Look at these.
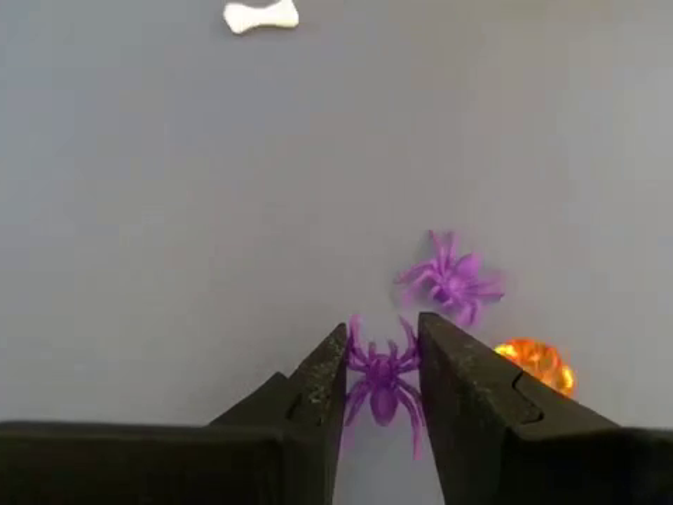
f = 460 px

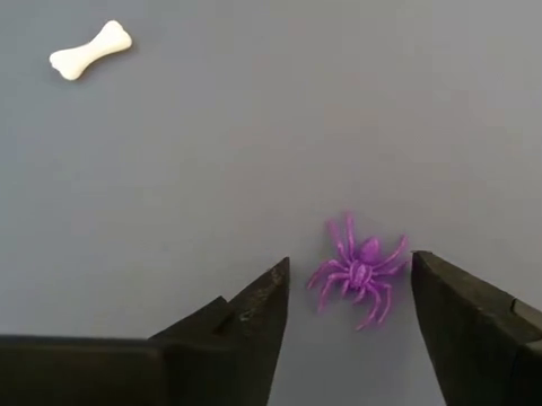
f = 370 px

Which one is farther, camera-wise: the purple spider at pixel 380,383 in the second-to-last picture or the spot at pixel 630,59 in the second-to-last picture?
spot at pixel 630,59 in the second-to-last picture

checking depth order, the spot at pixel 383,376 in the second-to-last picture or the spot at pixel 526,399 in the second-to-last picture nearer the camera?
spot at pixel 526,399 in the second-to-last picture

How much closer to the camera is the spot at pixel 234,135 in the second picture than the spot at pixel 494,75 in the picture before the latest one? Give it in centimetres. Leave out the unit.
5.4

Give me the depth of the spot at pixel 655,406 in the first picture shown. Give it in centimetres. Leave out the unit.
13.4

